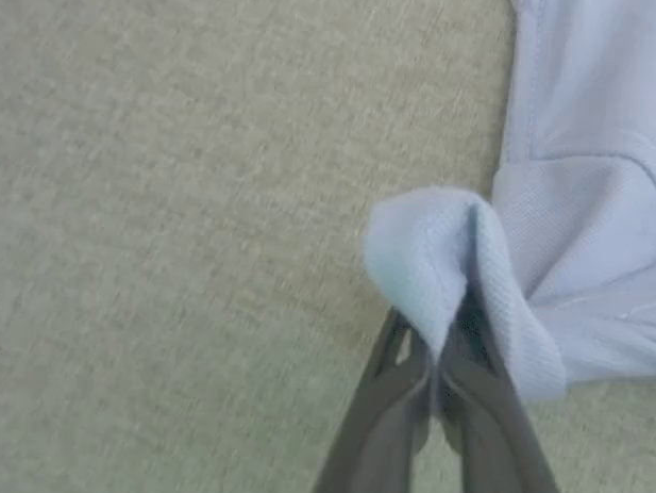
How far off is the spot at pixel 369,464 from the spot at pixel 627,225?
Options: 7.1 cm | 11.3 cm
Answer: 11.3 cm
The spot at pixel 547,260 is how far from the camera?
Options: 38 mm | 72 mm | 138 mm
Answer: 138 mm
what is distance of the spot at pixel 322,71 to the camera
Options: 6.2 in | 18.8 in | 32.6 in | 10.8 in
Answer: 6.2 in
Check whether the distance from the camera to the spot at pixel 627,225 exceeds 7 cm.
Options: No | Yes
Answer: Yes
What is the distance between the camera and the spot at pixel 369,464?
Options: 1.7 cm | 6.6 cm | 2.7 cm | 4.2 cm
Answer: 6.6 cm
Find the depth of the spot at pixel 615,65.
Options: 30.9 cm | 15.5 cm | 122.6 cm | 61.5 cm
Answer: 15.5 cm
